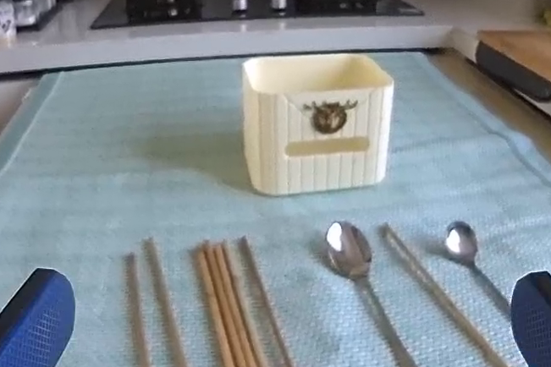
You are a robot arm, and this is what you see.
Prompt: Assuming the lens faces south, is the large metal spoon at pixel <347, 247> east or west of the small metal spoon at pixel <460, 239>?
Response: East.

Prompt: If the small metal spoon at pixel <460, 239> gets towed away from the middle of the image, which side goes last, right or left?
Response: Left.

